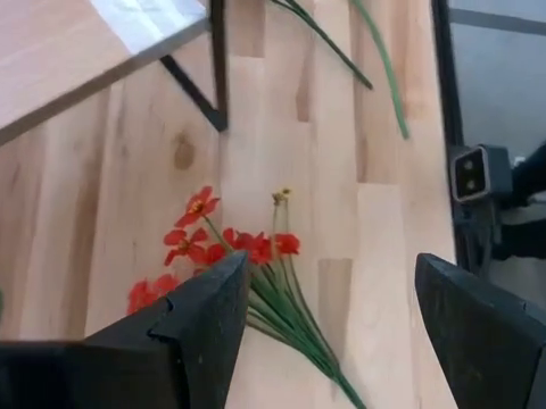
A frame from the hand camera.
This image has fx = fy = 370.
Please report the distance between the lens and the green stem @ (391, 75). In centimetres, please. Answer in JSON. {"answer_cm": 37.5}
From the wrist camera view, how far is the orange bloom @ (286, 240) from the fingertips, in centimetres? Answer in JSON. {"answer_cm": 19.9}
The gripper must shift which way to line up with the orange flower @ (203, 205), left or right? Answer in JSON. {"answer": "left"}
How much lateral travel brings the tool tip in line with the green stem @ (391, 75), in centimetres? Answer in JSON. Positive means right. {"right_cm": 7.8}
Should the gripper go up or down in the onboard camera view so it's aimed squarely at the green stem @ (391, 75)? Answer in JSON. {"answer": "up"}
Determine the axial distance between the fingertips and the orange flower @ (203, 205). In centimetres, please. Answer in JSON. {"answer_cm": 14.6}
